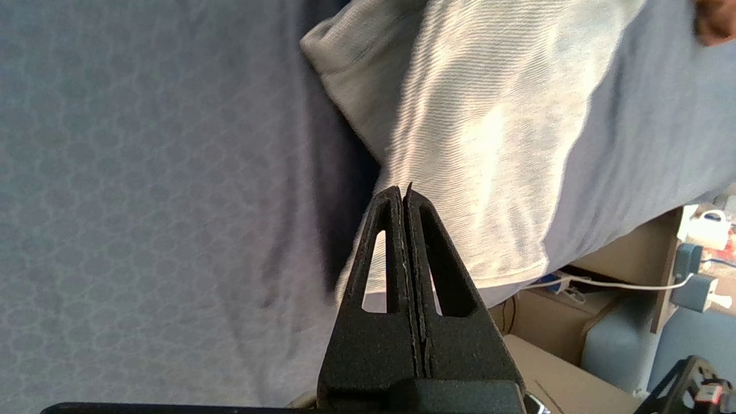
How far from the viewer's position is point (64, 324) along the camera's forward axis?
11.9 cm

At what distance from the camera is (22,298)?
111mm

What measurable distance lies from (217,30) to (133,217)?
7.4 cm

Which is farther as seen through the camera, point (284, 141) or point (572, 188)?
point (572, 188)

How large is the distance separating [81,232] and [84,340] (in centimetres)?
3.6

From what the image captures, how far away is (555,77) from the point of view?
216 millimetres

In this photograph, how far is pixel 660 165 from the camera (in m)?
0.52

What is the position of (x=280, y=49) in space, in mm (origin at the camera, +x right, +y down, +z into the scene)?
(-36, -67, 156)

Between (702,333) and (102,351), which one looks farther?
(702,333)

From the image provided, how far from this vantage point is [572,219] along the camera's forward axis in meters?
0.37

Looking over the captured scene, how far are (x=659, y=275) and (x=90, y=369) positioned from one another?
1385 millimetres

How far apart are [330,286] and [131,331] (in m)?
0.10

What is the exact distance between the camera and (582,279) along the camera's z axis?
51.66 inches

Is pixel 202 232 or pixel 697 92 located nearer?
pixel 202 232

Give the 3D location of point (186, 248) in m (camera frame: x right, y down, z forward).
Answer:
(-0.072, 0.015, 0.148)

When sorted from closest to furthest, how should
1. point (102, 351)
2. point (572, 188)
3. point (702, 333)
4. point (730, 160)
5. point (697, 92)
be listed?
point (102, 351) → point (572, 188) → point (697, 92) → point (730, 160) → point (702, 333)

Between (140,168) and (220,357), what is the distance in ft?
0.30

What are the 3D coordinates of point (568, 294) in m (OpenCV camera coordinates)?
(0.734, 0.302, 1.348)

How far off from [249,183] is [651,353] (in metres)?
1.56

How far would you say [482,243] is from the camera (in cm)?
22.2

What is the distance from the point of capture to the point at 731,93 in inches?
26.76

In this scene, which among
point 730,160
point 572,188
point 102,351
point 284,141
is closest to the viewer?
point 102,351

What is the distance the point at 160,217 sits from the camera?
0.14 m
